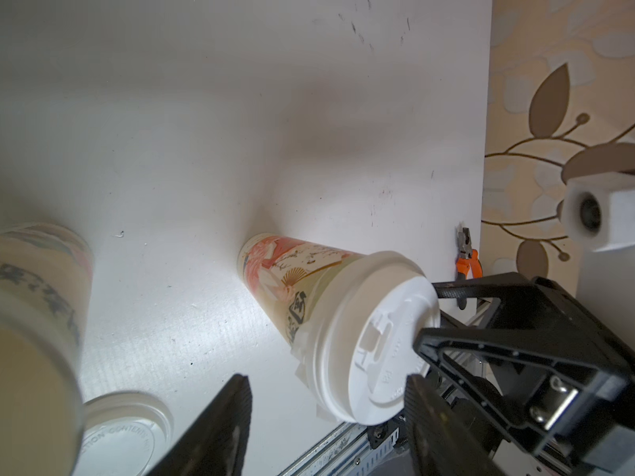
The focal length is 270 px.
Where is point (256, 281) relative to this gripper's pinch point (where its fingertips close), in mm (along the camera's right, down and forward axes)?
(-53, -18, 121)

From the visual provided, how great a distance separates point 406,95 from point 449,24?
0.460 ft

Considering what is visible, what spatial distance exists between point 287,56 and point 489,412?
12.47 inches

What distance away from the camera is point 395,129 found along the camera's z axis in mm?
360

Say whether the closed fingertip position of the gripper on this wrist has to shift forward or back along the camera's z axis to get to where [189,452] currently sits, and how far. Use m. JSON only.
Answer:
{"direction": "back", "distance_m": 0.032}

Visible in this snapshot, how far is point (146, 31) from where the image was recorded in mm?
202

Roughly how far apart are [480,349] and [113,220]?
266mm

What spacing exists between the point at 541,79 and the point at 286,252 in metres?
0.573

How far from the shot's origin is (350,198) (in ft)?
1.097

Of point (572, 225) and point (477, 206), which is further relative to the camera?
point (477, 206)

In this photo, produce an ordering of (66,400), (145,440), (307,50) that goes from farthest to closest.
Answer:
(307,50), (145,440), (66,400)

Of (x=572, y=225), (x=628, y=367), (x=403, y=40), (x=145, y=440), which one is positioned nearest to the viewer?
(x=628, y=367)

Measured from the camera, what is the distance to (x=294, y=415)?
1.118ft

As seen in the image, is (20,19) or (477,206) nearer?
(20,19)

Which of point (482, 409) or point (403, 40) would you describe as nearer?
point (482, 409)

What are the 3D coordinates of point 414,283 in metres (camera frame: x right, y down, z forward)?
(0.051, 0.022, 0.137)

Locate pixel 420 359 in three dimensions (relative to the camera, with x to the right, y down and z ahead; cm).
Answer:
(6.2, 6.8, 15.7)

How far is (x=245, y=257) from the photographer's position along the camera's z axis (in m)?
0.251

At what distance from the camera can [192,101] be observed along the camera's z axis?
0.225 meters

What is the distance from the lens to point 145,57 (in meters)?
0.204

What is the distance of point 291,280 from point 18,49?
215 mm

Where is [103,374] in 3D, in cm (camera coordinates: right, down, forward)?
(-17.3, 10.3, 22.3)

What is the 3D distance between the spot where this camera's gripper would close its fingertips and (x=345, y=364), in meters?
0.027

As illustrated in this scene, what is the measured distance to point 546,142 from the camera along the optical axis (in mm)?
475

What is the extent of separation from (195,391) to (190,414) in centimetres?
2.2

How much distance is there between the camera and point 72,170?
0.193m

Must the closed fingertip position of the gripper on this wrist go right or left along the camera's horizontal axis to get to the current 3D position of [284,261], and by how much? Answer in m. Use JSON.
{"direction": "left", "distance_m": 0.027}
